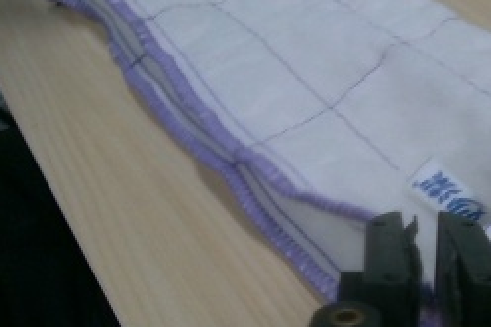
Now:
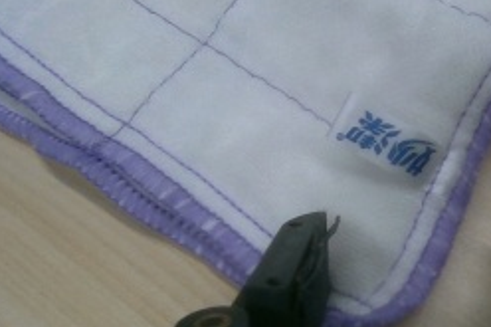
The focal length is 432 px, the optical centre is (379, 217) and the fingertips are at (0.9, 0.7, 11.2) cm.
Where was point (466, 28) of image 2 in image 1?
out of view
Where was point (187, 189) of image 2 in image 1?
[302, 195]
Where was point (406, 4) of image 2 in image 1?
[486, 108]
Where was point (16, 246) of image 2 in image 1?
[164, 225]
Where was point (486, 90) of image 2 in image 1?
out of view
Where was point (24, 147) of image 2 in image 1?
[187, 156]
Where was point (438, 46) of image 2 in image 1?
out of view
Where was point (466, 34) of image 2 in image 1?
out of view
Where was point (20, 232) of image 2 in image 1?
[169, 216]
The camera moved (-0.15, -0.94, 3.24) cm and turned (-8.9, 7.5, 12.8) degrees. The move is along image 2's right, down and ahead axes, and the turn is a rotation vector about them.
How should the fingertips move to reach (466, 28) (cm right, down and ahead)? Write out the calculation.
Match in image 1: out of view, so can't triangulate
Depth ≈ 12.8 cm
Right of the camera = (x − centre x) × depth / focal length = (466 − 379) × 12.8 / 432 = 2.6 cm
Down from the camera = (y − centre y) × depth / focal length = (28 − 217) × 12.8 / 432 = -5.6 cm
From the fingertips = (right, down, depth) − fingertips = (2.6, -5.6, 12.8) − (0.9, 0.7, 11.2) = (1.7, -6.3, 1.6) cm
Between the fingers? no
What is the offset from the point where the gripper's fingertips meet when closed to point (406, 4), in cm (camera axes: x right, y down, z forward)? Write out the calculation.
Match in image 1: (486, 108)
Lens distortion: small
Without the rotation = (486, 108) rotated by (8.9, -7.5, -12.8) degrees = (397, 21)
Disparity in y = 21 − 4 = 17 px
Pixels from centre = 21 − 217 = -196 px
Depth = (focal length × move down − pixels from centre × move ahead) / disparity = (432 × (-0.94) − (-196) × 3.24) / 17 = (-406.08 − (-635.04)) / 17 = 228.96 / 17 = 13.5 cm
Right of the camera = (x − centre x) × depth / focal length = (406 − 379) × 13.5 / 432 = 0.8 cm
Down from the camera = (y − centre y) × depth / focal length = (4 − 217) × 13.5 / 432 = -6.7 cm
From the fingertips = (right, down, depth) − fingertips = (0.8, -6.7, 13.5) − (0.9, 0.7, 11.2) = (-0.1, -7.4, 2.3) cm
Between the fingers? no
